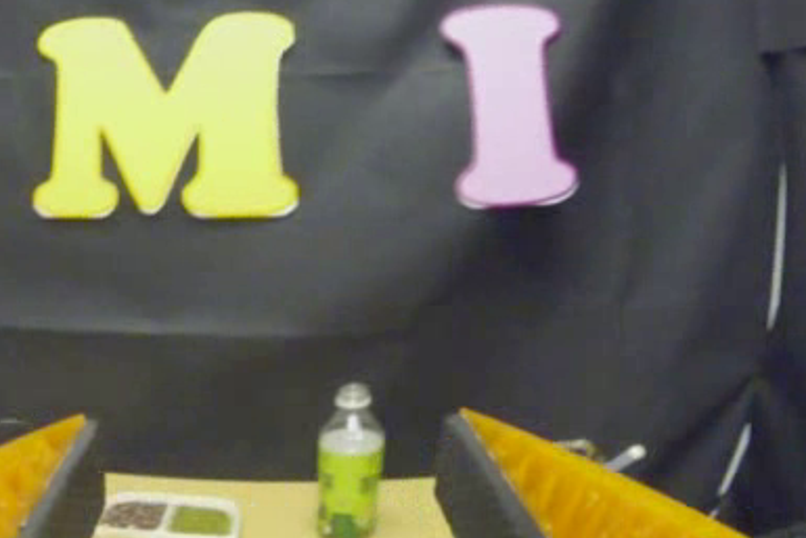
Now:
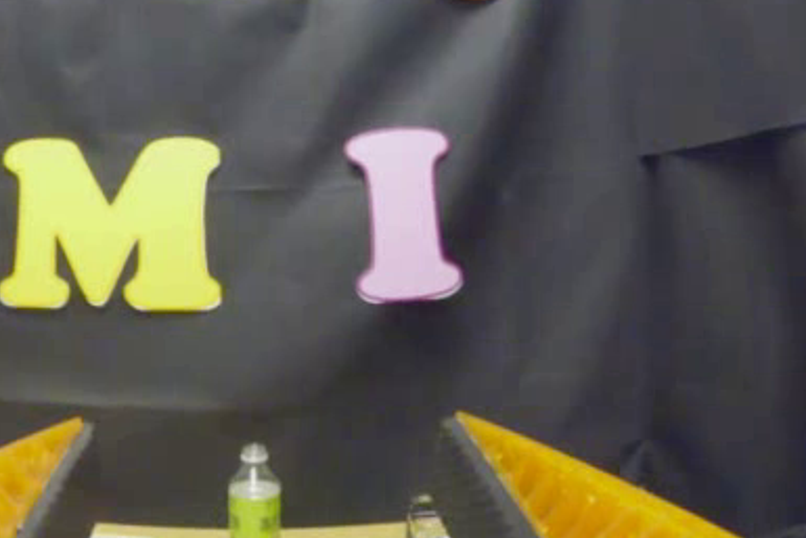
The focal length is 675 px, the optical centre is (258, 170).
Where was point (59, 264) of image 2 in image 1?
[105, 165]
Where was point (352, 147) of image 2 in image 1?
[449, 25]
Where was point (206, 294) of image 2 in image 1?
[279, 196]
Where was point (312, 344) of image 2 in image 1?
[405, 256]
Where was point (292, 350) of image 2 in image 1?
[380, 264]
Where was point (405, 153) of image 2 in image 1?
[509, 34]
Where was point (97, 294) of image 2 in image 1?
[150, 199]
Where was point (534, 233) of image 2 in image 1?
[650, 135]
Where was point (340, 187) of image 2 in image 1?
[434, 71]
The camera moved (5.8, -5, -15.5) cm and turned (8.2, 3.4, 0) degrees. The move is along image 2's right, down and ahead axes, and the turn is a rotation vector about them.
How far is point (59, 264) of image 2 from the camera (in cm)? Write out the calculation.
Match in image 1: (105, 165)
Lens distortion: too large to triangulate
Depth by eye ~ 104.3 cm
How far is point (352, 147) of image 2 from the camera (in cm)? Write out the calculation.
Match in image 1: (449, 25)
Lens distortion: too large to triangulate
Depth by eye ~ 106.9 cm
